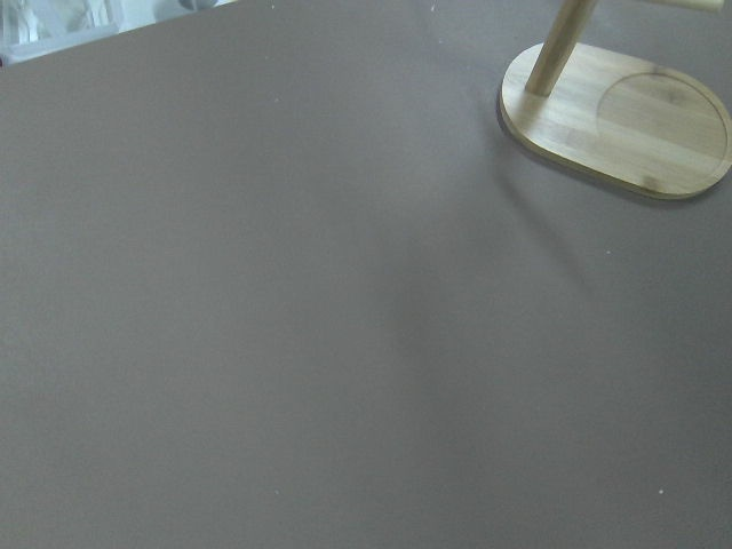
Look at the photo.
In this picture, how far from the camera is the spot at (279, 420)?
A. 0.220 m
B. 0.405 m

B

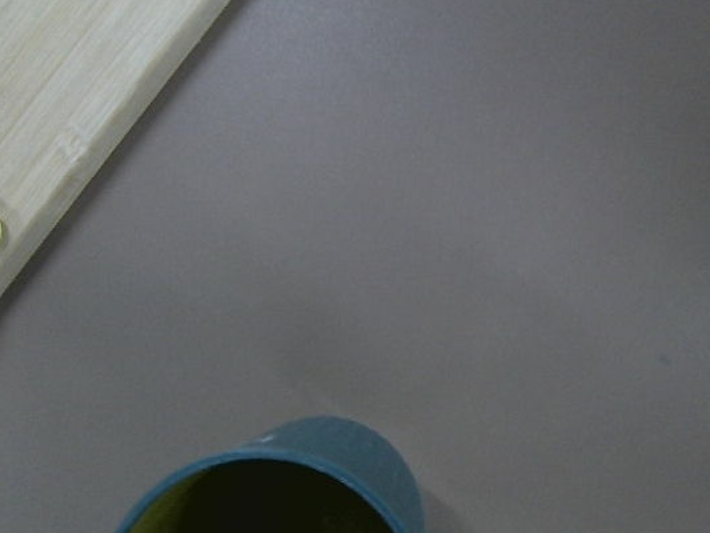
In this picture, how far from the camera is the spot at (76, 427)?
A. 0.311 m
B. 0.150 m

A

